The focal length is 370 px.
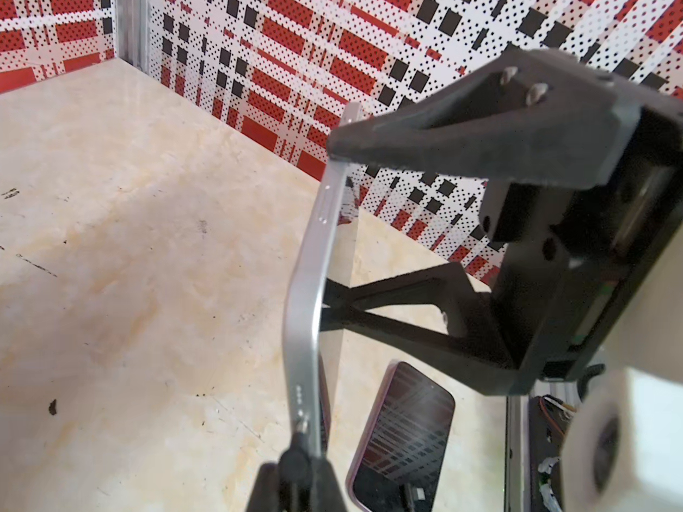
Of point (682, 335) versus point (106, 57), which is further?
point (106, 57)

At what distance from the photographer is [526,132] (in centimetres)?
11.2

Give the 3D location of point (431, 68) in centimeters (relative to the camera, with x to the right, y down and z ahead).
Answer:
(11.2, -22.6, 50.8)

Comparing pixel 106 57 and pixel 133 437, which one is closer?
pixel 133 437

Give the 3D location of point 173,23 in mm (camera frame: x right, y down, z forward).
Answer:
(-274, -353, 579)

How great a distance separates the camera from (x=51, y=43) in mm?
483

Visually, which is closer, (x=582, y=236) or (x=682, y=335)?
(x=682, y=335)

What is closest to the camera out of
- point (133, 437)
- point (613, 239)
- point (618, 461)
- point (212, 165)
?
point (618, 461)

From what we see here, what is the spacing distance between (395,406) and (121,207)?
0.355 m

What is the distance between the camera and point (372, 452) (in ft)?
1.075

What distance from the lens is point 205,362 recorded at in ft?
1.036

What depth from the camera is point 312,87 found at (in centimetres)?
56.7

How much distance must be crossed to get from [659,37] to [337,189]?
0.487m

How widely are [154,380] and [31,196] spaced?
0.234 metres

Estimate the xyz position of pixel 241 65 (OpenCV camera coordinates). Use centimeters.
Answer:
(-16.2, -28.3, 58.2)

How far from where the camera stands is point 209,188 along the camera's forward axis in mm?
461

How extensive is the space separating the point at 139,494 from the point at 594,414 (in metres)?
0.277

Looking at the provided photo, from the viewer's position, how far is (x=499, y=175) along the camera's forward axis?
0.118m

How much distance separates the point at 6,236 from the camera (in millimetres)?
308

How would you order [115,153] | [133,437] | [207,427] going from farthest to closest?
[115,153]
[207,427]
[133,437]

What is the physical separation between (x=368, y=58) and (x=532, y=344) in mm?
469

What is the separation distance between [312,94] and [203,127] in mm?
172

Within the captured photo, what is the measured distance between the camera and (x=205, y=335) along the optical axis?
1.088 feet
